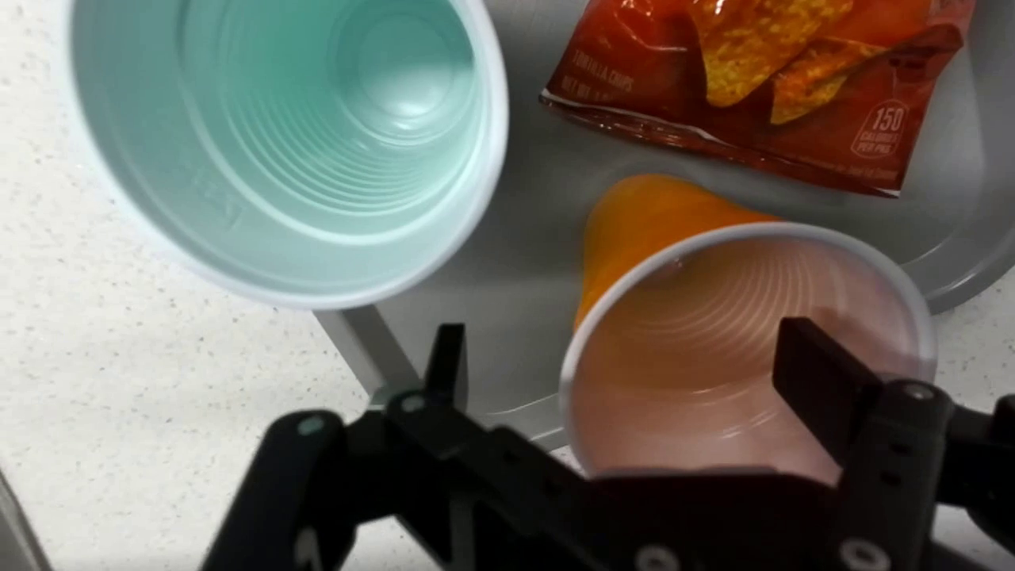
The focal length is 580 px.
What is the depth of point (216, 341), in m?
0.284
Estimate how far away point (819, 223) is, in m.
0.252
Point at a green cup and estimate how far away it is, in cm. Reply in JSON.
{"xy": [381, 175], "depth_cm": 20.3}
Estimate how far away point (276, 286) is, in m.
0.139
